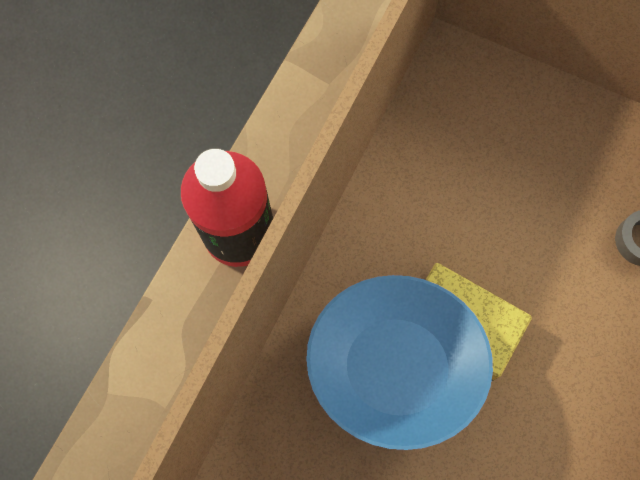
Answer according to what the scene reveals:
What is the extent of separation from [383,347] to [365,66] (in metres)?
0.236

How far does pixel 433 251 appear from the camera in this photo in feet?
2.436

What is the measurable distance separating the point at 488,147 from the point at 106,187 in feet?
3.365

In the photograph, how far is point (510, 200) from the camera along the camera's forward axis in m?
0.756

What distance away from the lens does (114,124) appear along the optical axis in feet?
5.402

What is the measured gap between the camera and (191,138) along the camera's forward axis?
163.4cm

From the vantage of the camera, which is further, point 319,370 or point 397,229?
point 397,229

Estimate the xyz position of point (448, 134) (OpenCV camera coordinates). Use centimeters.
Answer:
(12.6, -10.3, 77.7)

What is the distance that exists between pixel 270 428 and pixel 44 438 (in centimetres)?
91.8

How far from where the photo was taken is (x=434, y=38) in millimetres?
808

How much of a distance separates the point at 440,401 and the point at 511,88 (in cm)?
33.0

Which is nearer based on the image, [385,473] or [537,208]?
[385,473]

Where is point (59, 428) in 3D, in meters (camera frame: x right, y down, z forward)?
(-0.483, 0.350, 1.469)

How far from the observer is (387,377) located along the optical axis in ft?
2.174

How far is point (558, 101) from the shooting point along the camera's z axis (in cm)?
78.5

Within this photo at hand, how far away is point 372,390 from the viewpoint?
65.7 cm

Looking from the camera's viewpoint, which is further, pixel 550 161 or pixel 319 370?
pixel 550 161

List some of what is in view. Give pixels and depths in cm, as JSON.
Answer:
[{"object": "bottle", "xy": [227, 205], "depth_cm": 62.1}]
